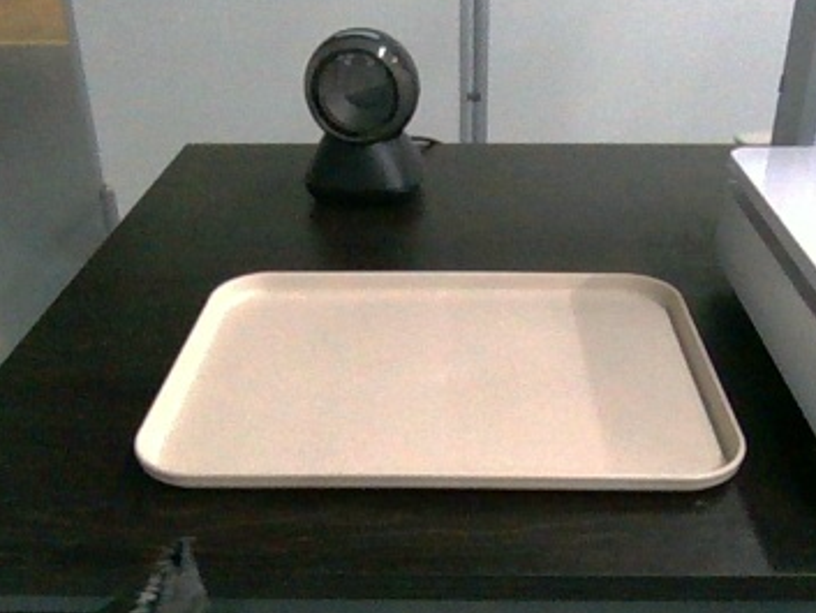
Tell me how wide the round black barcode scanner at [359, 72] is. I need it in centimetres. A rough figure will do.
Roughly 8 centimetres
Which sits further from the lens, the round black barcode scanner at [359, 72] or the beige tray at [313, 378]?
The round black barcode scanner
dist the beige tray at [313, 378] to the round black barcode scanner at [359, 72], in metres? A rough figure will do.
Roughly 0.31 metres
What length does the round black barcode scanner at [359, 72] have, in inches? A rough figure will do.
Roughly 5 inches
